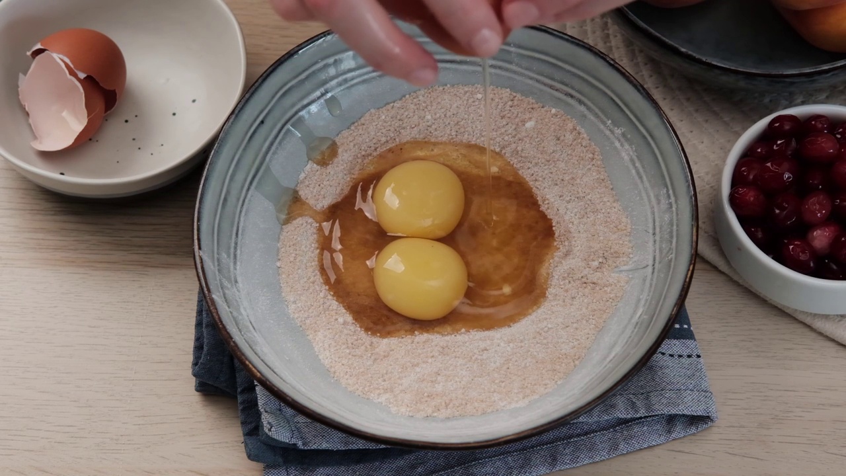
At what distance from the camera does the second egg yolk @ (x=420, y=277) appear? Measure in cm. -> 48.5
The blue denim kitchen towel @ (x=550, y=451): more than 100 centimetres from the lens or not? (yes/no) -> no
For this image, determine the depth of the glass bowl dark rim @ (x=417, y=443). Measure in cm. -> 41.6
Checking: how far is the spot at pixel (x=779, y=38) from my camera right now? Measure in cm. -> 51.3
please estimate depth for the brown eggshell fragment @ (x=60, y=104)
Measure in cm. -> 53.2
I'd like to know the distance between the second egg yolk @ (x=420, y=277) and the brown eggshell fragment @ (x=60, y=104). Measure in cm. -> 19.8
camera to the spot at pixel (x=168, y=10) distance pls
Measure in cm. -> 57.5
Based on this photo, what's the distance between the blue denim kitchen towel @ (x=550, y=451) and the glass bowl dark rim @ (x=417, y=443)? Measure in cm. -> 7.5
